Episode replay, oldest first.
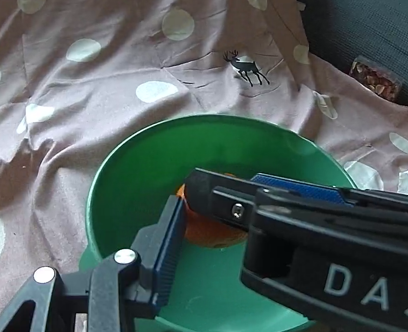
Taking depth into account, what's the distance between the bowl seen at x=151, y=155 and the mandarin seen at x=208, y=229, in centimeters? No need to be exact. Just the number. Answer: 14
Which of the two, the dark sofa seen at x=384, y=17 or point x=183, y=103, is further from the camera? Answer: dark sofa seen at x=384, y=17
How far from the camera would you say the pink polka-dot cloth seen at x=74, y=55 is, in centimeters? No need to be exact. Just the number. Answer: 43
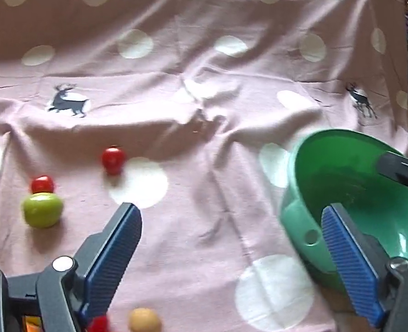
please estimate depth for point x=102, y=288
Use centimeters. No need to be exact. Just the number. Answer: 8
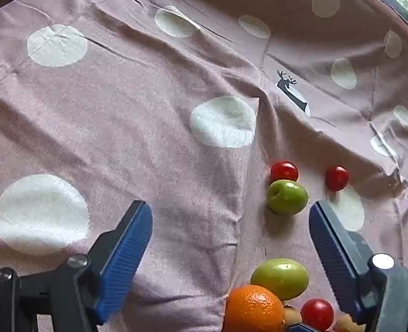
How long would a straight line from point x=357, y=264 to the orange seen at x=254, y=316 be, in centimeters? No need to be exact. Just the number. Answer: 10
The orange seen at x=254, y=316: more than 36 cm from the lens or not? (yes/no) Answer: No.
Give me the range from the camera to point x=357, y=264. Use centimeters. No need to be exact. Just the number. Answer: 7
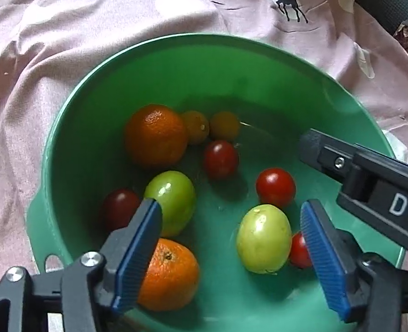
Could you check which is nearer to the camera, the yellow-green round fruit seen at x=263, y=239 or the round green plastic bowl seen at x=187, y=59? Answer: yellow-green round fruit
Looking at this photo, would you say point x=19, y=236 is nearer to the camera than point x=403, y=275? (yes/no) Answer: No.
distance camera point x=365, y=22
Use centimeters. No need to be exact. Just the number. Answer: 44
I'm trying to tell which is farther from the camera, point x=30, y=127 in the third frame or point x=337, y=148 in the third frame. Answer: point x=337, y=148 in the third frame
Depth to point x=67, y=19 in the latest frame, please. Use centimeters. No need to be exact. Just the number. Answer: 26
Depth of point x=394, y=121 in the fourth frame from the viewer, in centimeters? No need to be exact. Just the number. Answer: 32
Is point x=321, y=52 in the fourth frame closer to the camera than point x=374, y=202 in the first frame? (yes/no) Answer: No.
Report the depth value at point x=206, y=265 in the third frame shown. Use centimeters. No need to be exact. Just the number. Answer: 17
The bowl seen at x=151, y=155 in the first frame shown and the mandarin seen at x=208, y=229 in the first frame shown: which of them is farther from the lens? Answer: bowl
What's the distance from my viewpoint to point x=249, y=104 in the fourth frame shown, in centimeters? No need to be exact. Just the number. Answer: 23
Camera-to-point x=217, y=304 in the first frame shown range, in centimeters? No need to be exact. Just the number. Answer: 20
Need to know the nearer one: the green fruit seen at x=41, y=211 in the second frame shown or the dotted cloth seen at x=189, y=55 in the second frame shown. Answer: green fruit
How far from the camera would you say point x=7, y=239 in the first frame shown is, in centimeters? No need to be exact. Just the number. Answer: 22
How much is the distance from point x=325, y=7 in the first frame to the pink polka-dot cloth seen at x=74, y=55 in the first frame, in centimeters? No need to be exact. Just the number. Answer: 62
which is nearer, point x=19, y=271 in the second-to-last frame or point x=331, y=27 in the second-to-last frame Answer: point x=19, y=271 in the second-to-last frame
